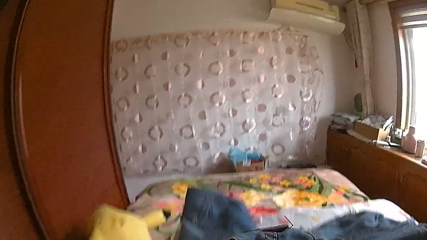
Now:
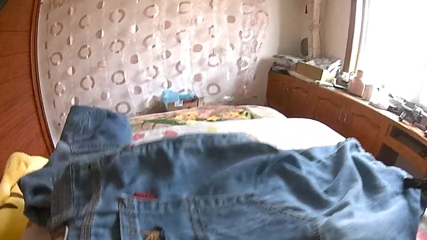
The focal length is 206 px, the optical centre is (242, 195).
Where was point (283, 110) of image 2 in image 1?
[344, 170]
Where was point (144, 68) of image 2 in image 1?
[212, 124]
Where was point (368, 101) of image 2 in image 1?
[421, 159]
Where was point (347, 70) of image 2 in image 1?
[399, 126]
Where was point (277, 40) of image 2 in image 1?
[333, 98]
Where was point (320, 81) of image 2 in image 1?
[377, 141]
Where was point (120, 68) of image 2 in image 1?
[188, 122]
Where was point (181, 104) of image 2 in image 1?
[249, 163]
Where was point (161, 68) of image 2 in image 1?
[228, 125]
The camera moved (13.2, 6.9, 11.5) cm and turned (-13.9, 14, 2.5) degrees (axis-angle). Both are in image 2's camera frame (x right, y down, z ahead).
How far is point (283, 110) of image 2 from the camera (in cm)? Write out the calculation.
In image 1: (344, 170)
Lens distortion: too large to triangulate
Estimated depth ≈ 205.4 cm
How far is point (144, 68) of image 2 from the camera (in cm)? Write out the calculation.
In image 1: (212, 124)
Lens distortion: too large to triangulate
Estimated depth ≈ 149.1 cm
